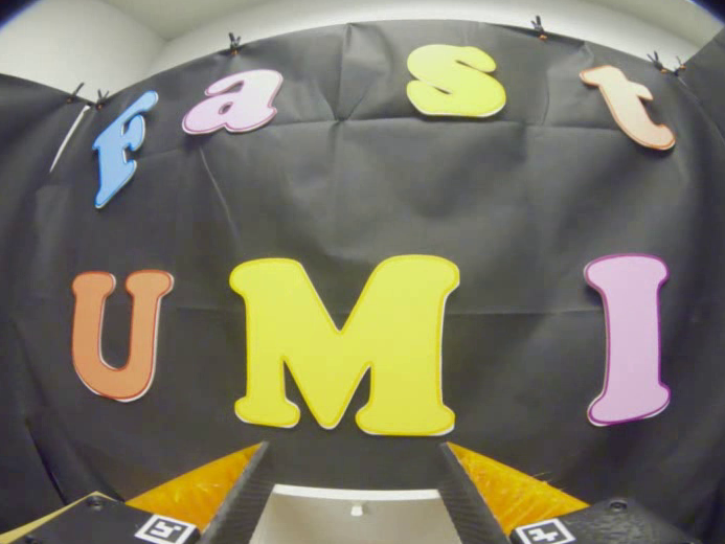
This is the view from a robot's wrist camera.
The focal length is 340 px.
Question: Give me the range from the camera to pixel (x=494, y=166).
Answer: around 0.498 metres

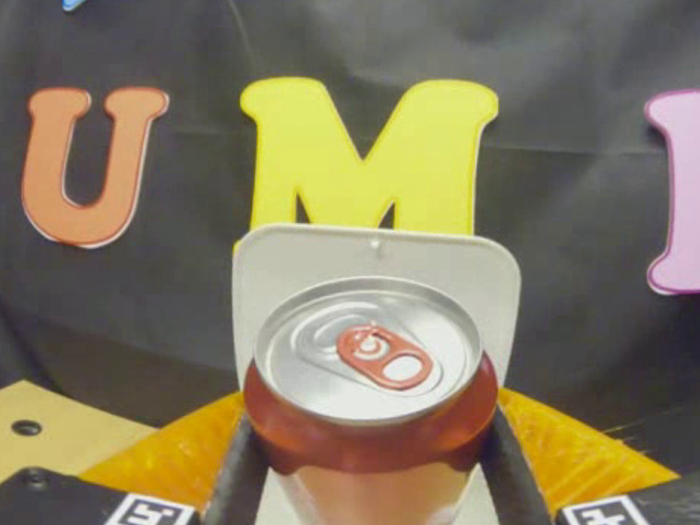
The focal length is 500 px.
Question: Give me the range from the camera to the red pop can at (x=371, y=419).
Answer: around 0.098 metres

